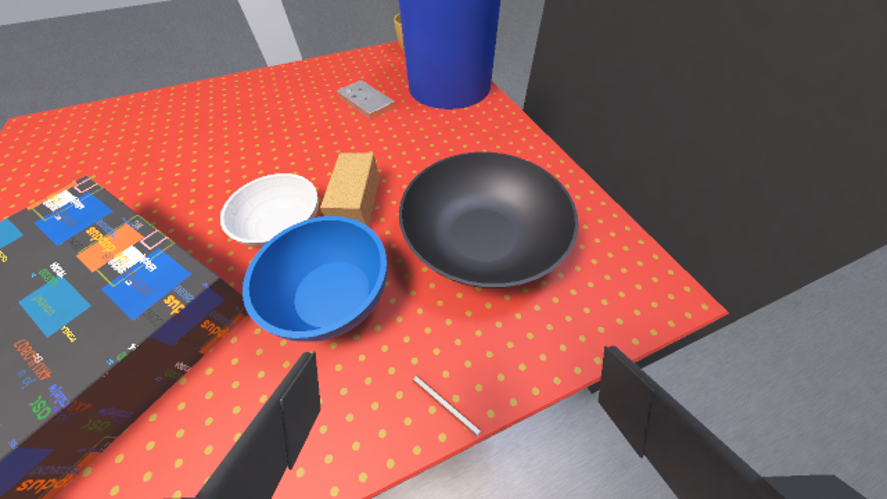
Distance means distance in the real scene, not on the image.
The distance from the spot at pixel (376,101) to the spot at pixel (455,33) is 0.14 metres.
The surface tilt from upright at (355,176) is 90°.
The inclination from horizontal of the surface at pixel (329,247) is 57°.
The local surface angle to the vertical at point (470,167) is 31°.
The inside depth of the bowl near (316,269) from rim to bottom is 0.04 metres.
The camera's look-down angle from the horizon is 55°.
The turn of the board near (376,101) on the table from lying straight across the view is 47°.
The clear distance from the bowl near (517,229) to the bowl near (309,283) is 0.02 metres.
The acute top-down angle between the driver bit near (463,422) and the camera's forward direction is 51°.
